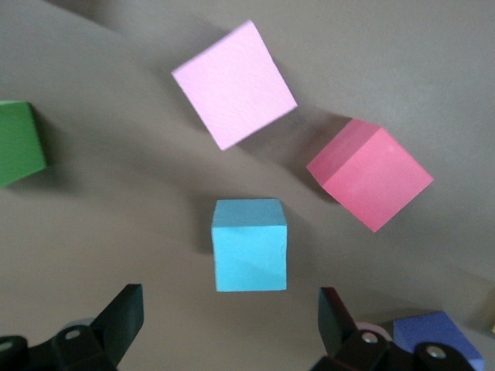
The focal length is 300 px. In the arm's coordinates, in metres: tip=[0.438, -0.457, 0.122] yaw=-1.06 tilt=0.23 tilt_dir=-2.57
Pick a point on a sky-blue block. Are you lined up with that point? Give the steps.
Sky-blue block: pixel (248, 227)
Going straight down, the gripper lands at: (235, 239)
Error right in the image ≈ 0.010 m
Error up in the image ≈ 0.010 m
Image right, in the arm's axes = (cos(yaw), sin(yaw)) = (cos(-1.06), sin(-1.06)) = (0.489, -0.872)
Image up, in the arm's axes = (-sin(yaw), cos(yaw)) = (0.872, 0.489)
Move = error right · image right + error up · image up = 0.010 · (0.489, -0.872) + 0.010 · (0.872, 0.489) = (0.014, -0.004) m
Target = tip + move = (0.438, -0.457) + (0.014, -0.004) = (0.452, -0.461) m
Length of the move = √(0.014² + (-0.004)²) = 0.015 m
Lined up (within 0.02 m)? 0.015 < 0.02, so yes
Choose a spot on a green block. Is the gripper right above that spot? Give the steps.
Green block: pixel (21, 152)
Going straight down, the gripper lands at: (235, 239)
Error right in the image ≈ -0.176 m
Error up in the image ≈ 0.065 m
Image right, in the arm's axes = (cos(yaw), sin(yaw)) = (cos(-1.06), sin(-1.06)) = (0.489, -0.872)
Image up, in the arm's axes = (-sin(yaw), cos(yaw)) = (0.872, 0.489)
Move = error right · image right + error up · image up = -0.176 · (0.489, -0.872) + 0.065 · (0.872, 0.489) = (-0.029, 0.185) m
Target = tip + move = (0.438, -0.457) + (-0.029, 0.185) = (0.409, -0.272) m
Length of the move = √((-0.029)² + 0.185²) = 0.187 m
Lined up (within 0.02 m)? 0.187 ≥ 0.02, so no
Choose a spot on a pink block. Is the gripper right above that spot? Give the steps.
Pink block: pixel (234, 86)
Going straight down, the gripper lands at: (235, 239)
Error right in the image ≈ 0.004 m
Error up in the image ≈ 0.113 m
Image right, in the arm's axes = (cos(yaw), sin(yaw)) = (cos(-1.06), sin(-1.06)) = (0.489, -0.872)
Image up, in the arm's axes = (-sin(yaw), cos(yaw)) = (0.872, 0.489)
Move = error right · image right + error up · image up = 0.004 · (0.489, -0.872) + 0.113 · (0.872, 0.489) = (0.100, 0.052) m
Target = tip + move = (0.438, -0.457) + (0.100, 0.052) = (0.538, -0.405) m
Length of the move = √(0.100² + 0.052²) = 0.113 m
Lined up (within 0.02 m)? 0.113 ≥ 0.02, so no
